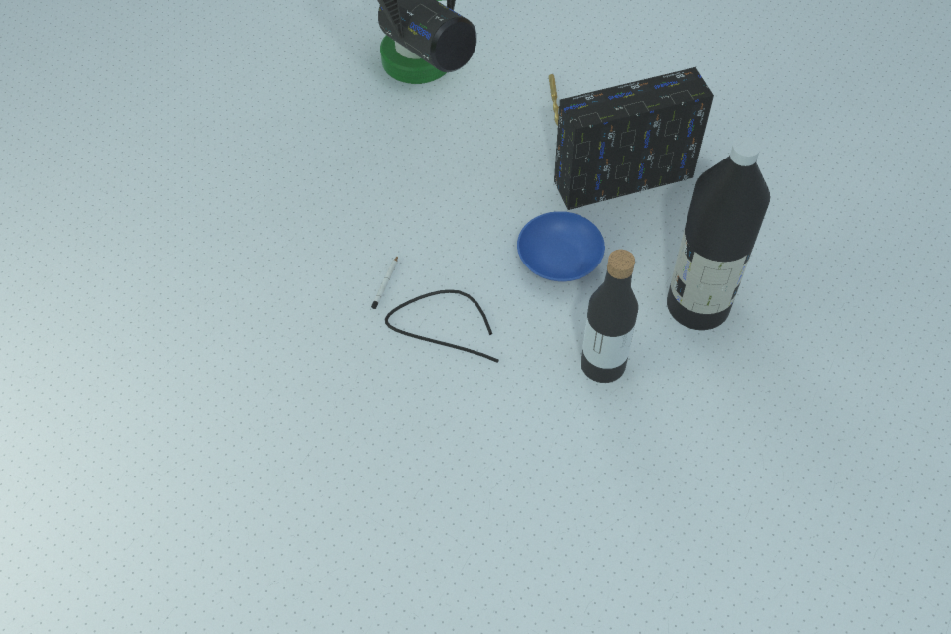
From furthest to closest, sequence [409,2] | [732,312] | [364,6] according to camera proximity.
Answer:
[364,6]
[732,312]
[409,2]

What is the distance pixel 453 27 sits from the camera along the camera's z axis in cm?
108.6

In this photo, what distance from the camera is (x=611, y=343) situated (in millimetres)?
1178

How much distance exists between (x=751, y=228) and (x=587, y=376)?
290 millimetres

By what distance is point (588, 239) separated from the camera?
1380 millimetres

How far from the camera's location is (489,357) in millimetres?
1282

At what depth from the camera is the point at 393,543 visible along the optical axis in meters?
1.145

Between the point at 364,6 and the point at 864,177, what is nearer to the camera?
the point at 864,177

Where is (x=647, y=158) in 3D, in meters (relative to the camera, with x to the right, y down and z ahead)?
(0.249, -0.230, 1.382)

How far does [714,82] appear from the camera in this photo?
1571 millimetres

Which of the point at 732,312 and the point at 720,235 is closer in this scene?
the point at 720,235

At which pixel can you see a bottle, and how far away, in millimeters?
[718, 238], 1141 millimeters

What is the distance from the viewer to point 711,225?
1130mm

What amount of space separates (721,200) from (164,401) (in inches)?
29.62

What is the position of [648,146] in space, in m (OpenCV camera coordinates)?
(0.246, -0.243, 1.361)

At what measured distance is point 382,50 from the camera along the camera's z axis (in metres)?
1.580

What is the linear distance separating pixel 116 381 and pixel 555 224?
25.47 inches

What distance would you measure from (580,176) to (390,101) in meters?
0.378
